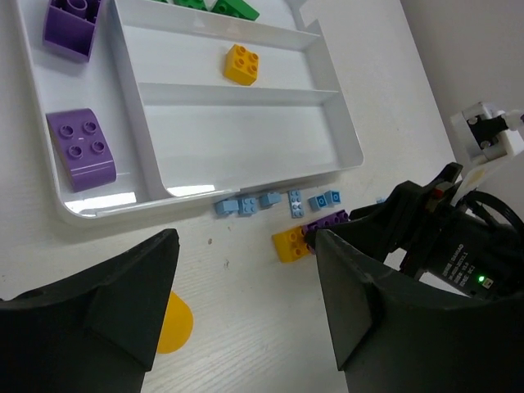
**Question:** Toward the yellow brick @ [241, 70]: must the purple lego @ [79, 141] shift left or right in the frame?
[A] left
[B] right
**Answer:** [B]

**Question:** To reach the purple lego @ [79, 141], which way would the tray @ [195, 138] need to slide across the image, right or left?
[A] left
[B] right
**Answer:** [A]

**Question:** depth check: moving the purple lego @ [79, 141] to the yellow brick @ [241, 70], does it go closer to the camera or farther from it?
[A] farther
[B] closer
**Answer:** [A]

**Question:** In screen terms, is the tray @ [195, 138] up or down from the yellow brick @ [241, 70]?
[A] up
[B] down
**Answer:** [B]

